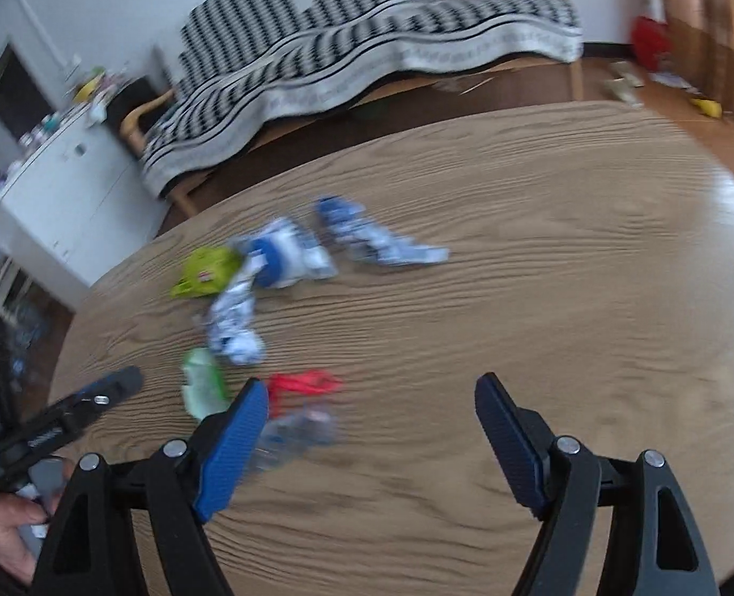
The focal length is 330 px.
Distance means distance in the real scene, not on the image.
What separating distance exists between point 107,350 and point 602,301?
60.0 centimetres

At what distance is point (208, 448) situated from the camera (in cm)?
7.4

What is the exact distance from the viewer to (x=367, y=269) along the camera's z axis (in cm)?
27.5

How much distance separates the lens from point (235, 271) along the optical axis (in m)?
0.292

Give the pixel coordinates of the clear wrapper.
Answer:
[302, 429]

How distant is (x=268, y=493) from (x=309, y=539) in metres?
0.047

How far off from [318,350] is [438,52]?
0.906 meters

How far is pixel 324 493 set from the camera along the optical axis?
188 millimetres

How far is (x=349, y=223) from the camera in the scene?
0.273 m

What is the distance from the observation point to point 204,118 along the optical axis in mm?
873

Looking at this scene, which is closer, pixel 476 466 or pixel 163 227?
pixel 476 466

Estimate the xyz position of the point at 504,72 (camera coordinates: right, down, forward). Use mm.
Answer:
(694, -1149, 1263)

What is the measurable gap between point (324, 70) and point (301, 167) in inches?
23.80

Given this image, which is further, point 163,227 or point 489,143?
point 163,227

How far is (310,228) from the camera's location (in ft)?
1.092

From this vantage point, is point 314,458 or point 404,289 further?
point 404,289

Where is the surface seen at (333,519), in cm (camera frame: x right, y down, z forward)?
(-2.3, 14.3, 17.6)

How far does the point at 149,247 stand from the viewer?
0.484 m

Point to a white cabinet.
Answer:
(57,194)
